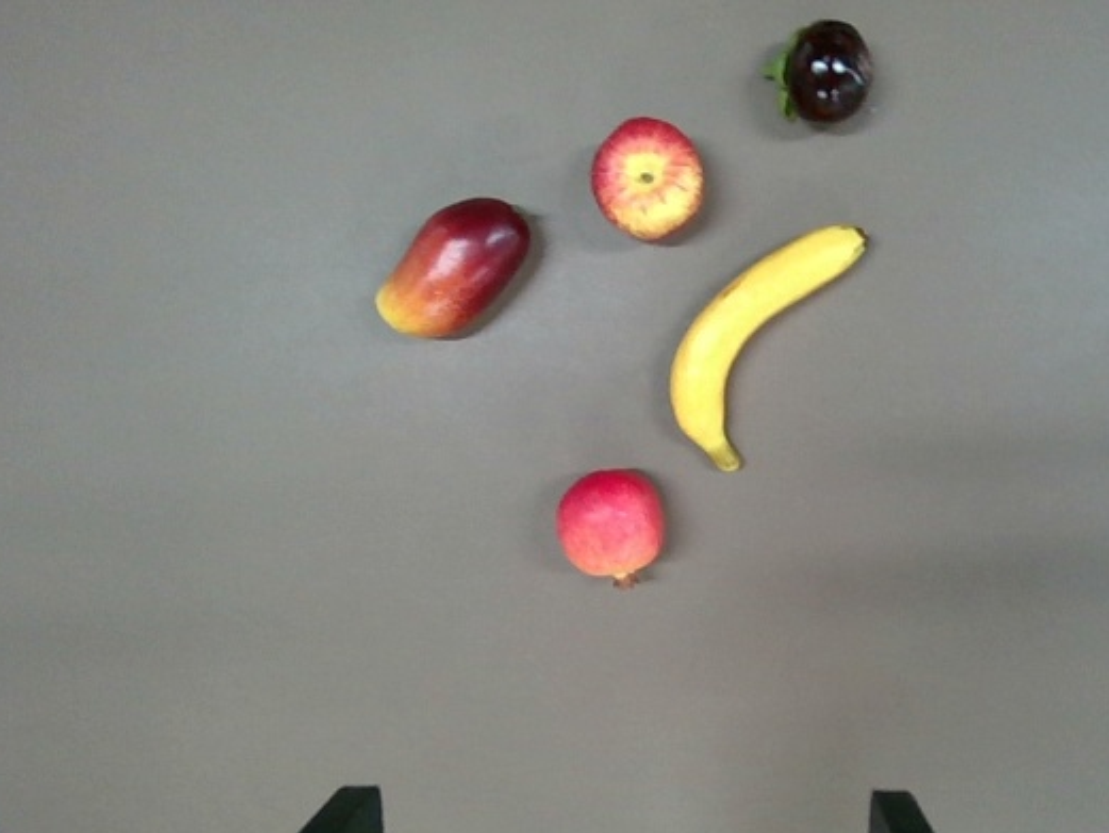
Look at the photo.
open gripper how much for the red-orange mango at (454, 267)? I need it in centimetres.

That'd be about 6.5 cm.

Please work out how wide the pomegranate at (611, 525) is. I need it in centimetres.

My estimate is 7.7 cm.

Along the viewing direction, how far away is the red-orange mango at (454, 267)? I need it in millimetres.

555 mm or so.

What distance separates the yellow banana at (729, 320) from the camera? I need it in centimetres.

Looks like 56.9 cm.

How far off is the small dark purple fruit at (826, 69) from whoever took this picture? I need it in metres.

The small dark purple fruit at (826, 69) sits about 0.521 m away.

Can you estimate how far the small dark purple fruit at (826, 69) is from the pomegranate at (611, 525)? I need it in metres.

Roughly 0.326 m.

